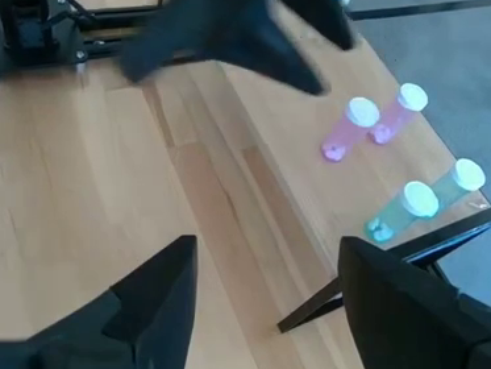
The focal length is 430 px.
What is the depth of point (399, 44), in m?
2.279
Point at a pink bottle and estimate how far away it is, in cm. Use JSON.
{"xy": [360, 119], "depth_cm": 34.8}
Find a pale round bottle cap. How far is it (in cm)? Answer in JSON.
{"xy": [420, 203], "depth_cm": 31.7}
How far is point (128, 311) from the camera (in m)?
0.068
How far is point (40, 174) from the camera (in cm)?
47.9
